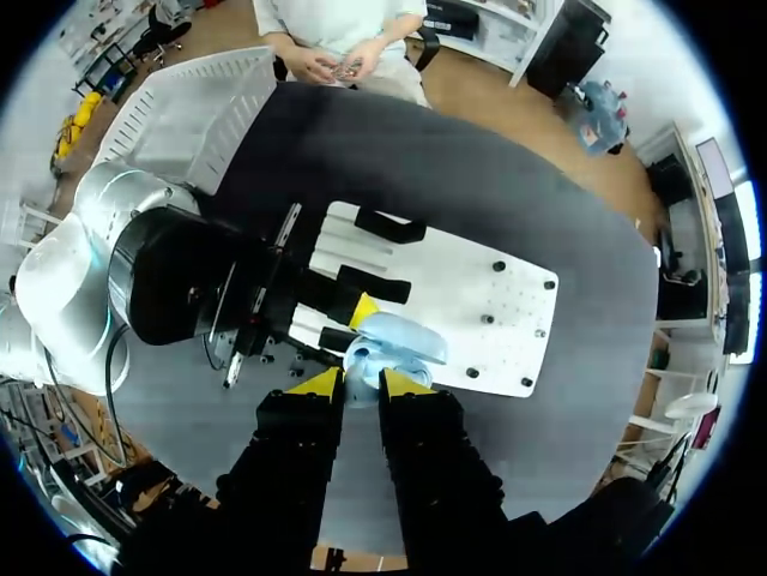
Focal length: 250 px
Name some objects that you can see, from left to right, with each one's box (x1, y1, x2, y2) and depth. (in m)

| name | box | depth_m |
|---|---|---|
| white perforated plate | [290, 203, 558, 397] | 0.258 |
| yellow object | [349, 293, 379, 330] | 0.137 |
| yellow object | [384, 368, 436, 397] | 0.111 |

